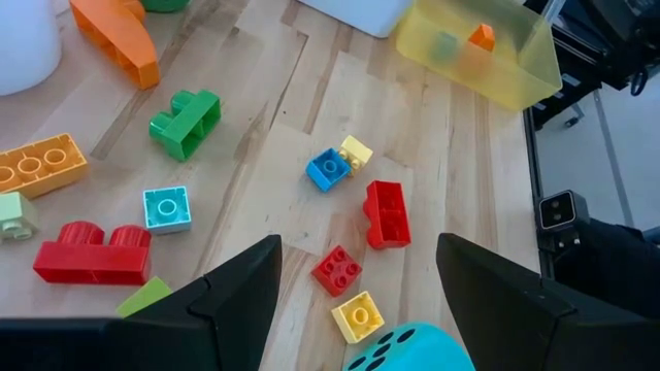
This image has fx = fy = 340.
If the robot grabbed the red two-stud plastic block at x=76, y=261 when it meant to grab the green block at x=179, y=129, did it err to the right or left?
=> left
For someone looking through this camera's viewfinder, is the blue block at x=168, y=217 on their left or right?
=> left
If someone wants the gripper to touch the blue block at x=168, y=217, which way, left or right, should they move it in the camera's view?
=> left
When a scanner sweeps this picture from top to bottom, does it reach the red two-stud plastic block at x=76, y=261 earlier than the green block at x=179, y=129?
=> no
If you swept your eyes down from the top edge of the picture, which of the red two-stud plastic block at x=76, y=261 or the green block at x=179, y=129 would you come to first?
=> the green block
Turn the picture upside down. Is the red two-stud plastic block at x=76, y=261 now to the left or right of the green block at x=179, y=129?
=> right
